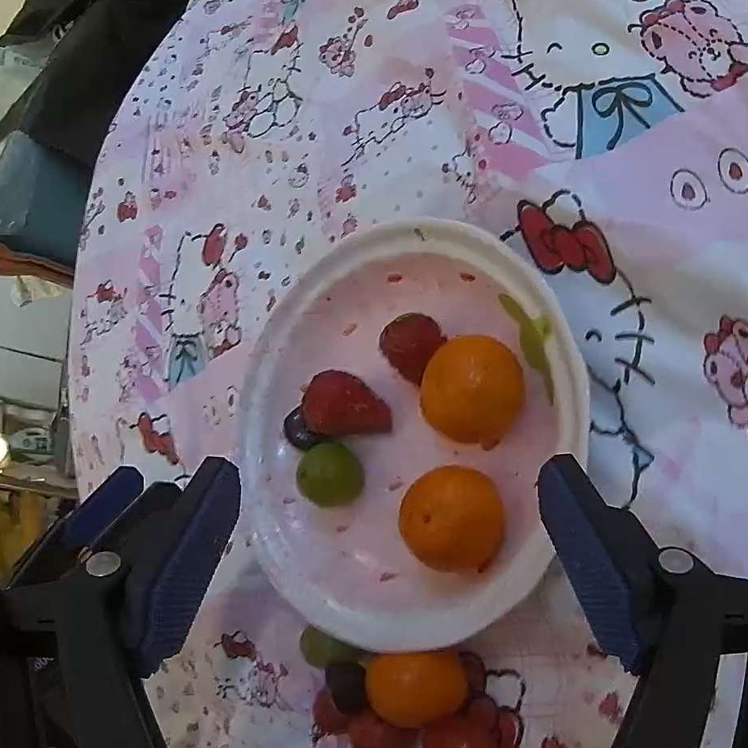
If a lid made to fit the plate at pixel x=343, y=567 were put over the green lime at pixel x=330, y=472, would it be too small?
A. yes
B. no
Answer:
B
Is it a mistake to try to cover the plate at pixel x=343, y=567 with a cloth cut exactly to the outline of the green lime at pixel x=330, y=472?
A. yes
B. no
Answer:
A
